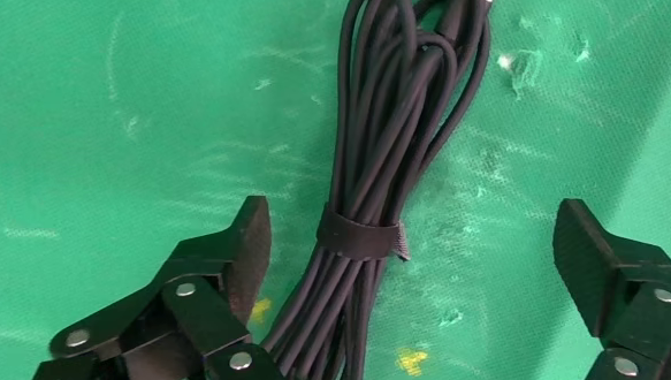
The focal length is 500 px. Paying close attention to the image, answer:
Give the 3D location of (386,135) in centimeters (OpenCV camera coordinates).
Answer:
(1.5, -1.6, 14.8)

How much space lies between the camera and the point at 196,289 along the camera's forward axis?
0.11m

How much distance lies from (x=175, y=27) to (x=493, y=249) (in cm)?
13.3

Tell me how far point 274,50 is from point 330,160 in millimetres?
41

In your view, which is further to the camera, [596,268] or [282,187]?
[282,187]

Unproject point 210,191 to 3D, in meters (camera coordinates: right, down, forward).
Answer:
(-0.044, 0.001, 0.181)

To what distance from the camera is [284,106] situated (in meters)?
0.17

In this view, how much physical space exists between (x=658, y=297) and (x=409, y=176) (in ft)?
0.25

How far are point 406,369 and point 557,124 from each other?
10.6 centimetres

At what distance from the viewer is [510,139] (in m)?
0.17

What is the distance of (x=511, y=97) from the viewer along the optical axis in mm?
166

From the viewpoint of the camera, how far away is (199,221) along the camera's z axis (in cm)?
18.4

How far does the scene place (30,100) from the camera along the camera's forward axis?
17.9 centimetres

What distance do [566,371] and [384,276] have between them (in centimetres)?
8.1

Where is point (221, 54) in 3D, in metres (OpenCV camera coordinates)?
(-0.037, -0.045, 0.171)

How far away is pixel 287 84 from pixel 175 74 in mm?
38

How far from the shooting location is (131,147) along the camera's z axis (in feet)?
0.59

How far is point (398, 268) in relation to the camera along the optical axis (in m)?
0.18

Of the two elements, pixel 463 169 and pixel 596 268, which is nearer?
pixel 596 268

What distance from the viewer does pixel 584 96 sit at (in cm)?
16.4
